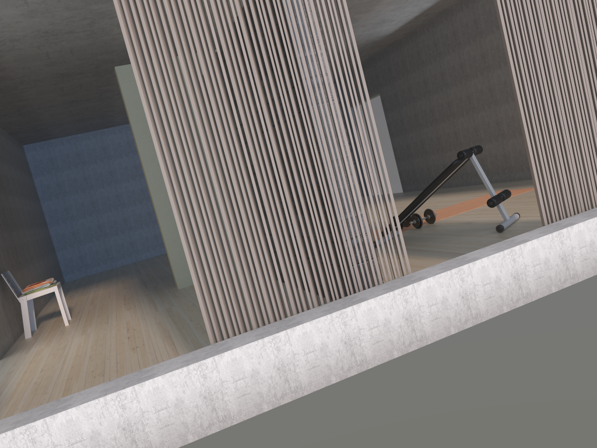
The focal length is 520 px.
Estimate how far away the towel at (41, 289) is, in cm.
541.4
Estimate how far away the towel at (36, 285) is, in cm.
540.9
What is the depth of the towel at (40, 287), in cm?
541.6
